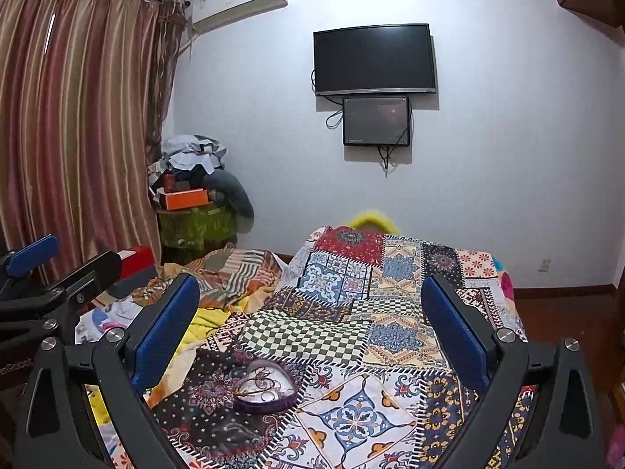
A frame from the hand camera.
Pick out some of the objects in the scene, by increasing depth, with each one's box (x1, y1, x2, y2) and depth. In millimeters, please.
yellow cloth: [87, 298, 247, 426], 624 mm
yellow cloth: [229, 286, 275, 314], 769 mm
black wall-mounted television: [314, 24, 436, 95], 1361 mm
orange box: [159, 189, 209, 210], 1597 mm

